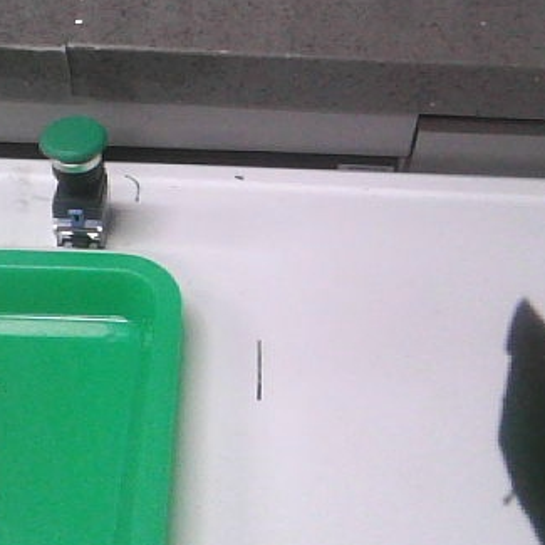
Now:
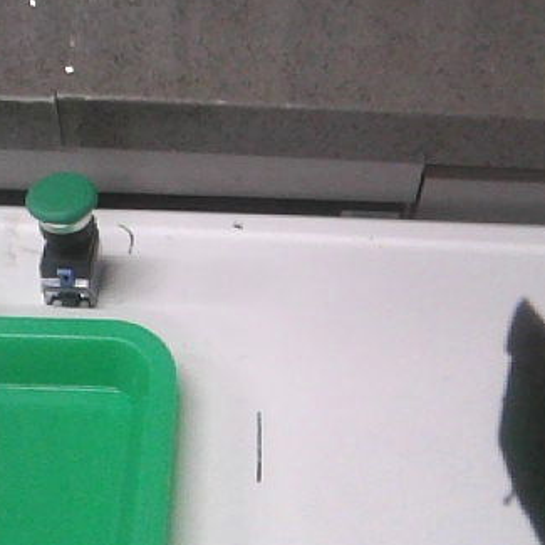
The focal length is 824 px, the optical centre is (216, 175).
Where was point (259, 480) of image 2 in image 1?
[259, 399]
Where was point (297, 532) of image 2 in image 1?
[295, 446]
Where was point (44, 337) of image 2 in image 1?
[57, 270]
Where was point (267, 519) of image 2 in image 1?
[267, 434]
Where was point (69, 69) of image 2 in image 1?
[79, 22]
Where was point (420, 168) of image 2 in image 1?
[414, 118]
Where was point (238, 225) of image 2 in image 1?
[240, 176]
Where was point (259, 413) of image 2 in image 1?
[259, 341]
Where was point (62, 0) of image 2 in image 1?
out of view
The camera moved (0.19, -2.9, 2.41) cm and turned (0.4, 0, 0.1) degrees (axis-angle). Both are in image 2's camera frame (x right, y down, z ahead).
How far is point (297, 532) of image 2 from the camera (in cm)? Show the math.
Match in image 1: (295, 446)
Lens distortion: small
Corrected for the turn = (295, 446) rotated by (-0.4, 0, -0.1) degrees = (296, 452)
Shift in y = 452 − 532 = -80 px
Pixels from centre = 452 − 175 = 277 px
Depth = (focal length × move down − pixels from centre × move ahead) / shift = (824 × (-2.9) − 277 × 2.41) / (-80) = (-2389.6 − 667.57) / (-80) = -3057.17 / (-80) = 38.2 cm
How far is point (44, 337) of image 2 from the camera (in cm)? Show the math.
Match in image 1: (57, 270)
Lens distortion: small
Corrected for the turn = (57, 270) rotated by (-0.4, 0, -0.1) degrees = (57, 276)
Shift in y = 276 − 337 = -61 px
Pixels from centre = 276 − 175 = 101 px
Depth = (focal length × move down − pixels from centre × move ahead) / shift = (824 × (-2.9) − 101 × 2.41) / (-61) = (-2389.6 − 243.41) / (-61) = -2633.01 / (-61) = 43.2 cm
